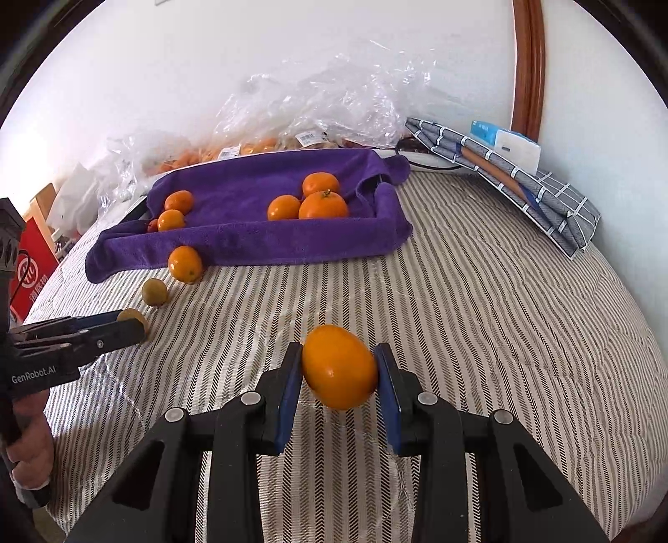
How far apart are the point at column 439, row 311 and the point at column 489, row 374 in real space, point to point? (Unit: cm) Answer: 5.7
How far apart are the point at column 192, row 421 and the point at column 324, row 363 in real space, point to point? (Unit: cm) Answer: 5.5
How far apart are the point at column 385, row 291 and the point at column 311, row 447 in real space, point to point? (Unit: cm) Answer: 11.8
